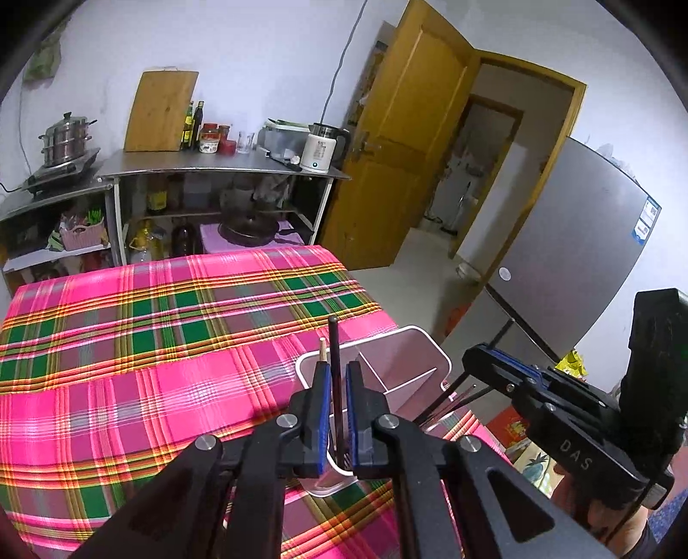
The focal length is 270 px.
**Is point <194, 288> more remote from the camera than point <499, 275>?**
nope

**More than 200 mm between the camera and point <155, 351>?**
yep

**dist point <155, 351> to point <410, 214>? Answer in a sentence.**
I'd say 1981 mm.

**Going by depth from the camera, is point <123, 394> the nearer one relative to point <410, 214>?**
yep

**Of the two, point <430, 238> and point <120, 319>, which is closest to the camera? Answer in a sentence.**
That would be point <120, 319>.

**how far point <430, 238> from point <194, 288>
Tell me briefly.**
Best guess: 3260 mm.

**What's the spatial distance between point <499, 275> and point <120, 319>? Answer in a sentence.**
They're about 1237 mm apart.

